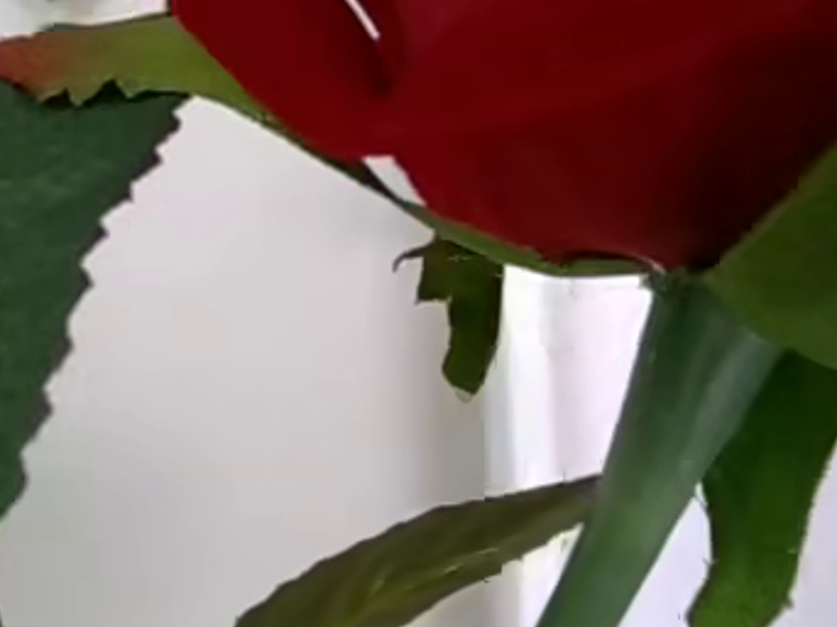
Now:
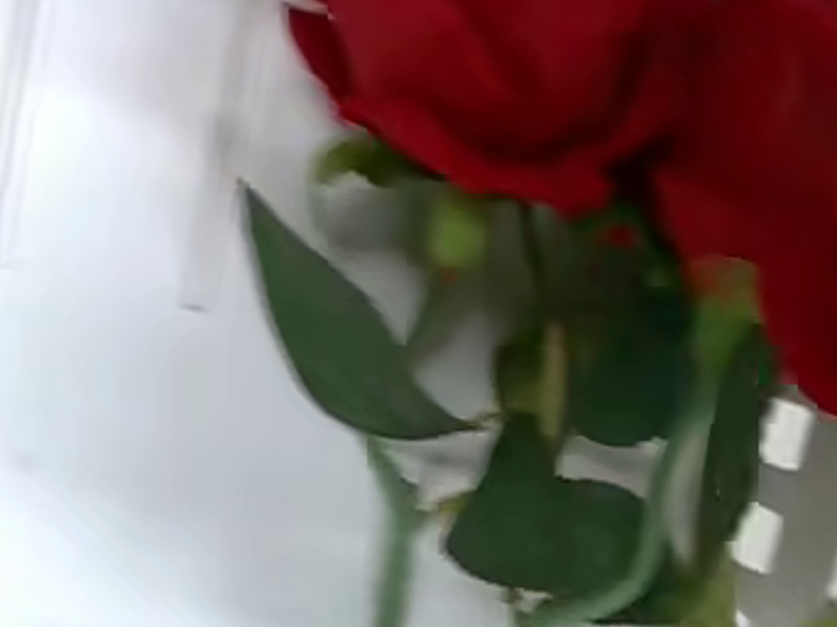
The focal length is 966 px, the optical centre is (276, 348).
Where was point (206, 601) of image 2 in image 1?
out of view
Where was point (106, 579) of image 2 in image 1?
out of view
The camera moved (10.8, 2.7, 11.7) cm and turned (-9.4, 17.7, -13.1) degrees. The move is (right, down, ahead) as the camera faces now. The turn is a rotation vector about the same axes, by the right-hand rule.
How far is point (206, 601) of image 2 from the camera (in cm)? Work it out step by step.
In image 1: out of view, so can't triangulate
Estimated depth ≈ 23.3 cm
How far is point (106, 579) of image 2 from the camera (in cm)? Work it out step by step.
In image 1: out of view, so can't triangulate
Estimated depth ≈ 22.8 cm
